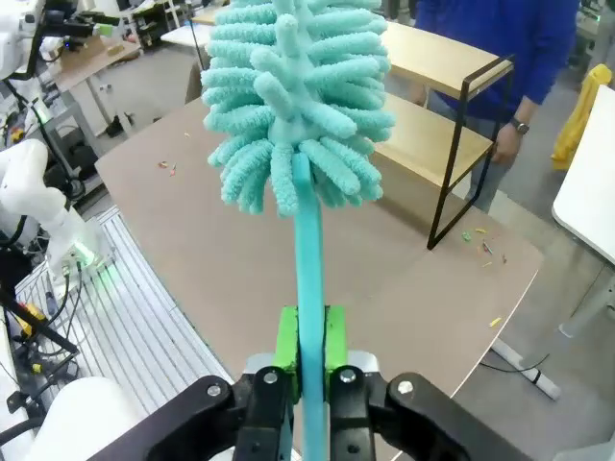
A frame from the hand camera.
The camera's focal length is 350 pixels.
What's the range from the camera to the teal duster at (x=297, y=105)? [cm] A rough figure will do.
It's 11 cm away.

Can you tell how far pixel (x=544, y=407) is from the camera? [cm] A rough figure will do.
Somewhere near 108 cm.

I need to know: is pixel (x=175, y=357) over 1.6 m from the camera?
No

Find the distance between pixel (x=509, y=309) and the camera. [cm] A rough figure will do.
It's 55 cm away.

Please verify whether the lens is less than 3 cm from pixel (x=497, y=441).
No

